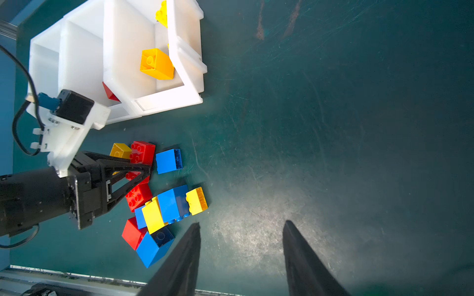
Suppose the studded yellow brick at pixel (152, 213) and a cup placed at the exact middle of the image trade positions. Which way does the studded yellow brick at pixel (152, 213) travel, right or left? right
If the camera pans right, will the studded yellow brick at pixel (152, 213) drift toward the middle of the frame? no
